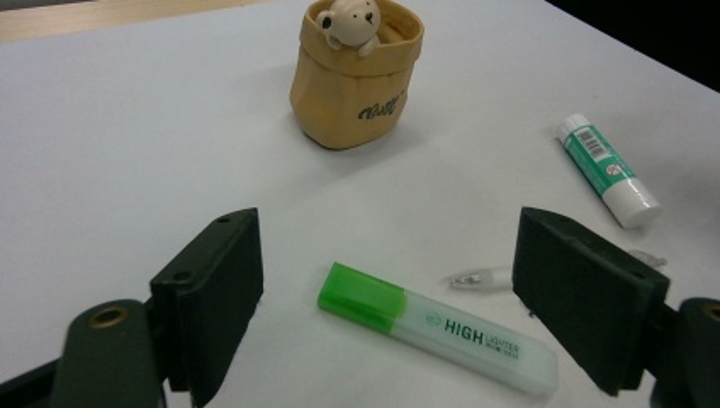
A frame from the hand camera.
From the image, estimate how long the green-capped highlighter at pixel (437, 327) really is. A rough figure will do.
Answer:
12cm
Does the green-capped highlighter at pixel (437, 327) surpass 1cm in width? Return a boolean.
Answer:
True
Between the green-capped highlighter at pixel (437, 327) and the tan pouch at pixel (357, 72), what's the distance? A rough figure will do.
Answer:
15cm
